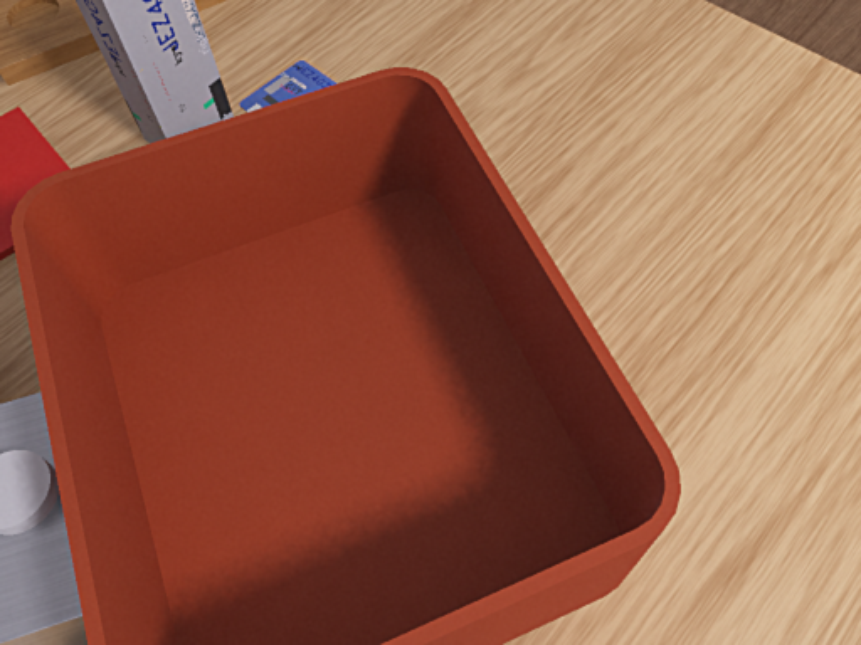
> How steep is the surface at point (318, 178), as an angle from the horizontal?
90°
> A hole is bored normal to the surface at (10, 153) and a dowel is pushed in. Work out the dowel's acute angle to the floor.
90°
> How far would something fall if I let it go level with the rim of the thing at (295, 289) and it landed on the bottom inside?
84 millimetres
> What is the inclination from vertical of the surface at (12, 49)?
90°
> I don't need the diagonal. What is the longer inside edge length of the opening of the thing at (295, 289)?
235 millimetres
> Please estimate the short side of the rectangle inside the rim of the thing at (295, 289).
191 millimetres
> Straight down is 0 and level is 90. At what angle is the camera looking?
30°
